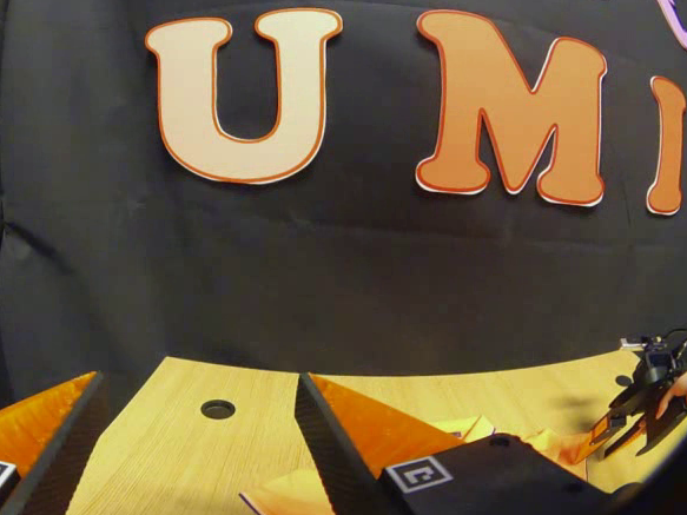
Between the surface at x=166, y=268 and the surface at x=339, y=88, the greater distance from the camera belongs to the surface at x=166, y=268.
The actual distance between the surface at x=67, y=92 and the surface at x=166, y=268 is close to 43.2 cm.
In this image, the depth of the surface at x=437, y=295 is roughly 66.6 cm.
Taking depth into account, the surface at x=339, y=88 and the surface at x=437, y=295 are 42.2 cm apart.
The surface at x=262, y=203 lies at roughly 61.0 cm from the camera.
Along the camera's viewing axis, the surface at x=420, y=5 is 46.8 cm out.
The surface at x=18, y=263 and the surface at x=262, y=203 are 48.6 cm apart.
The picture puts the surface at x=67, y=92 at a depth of 47.3 cm.
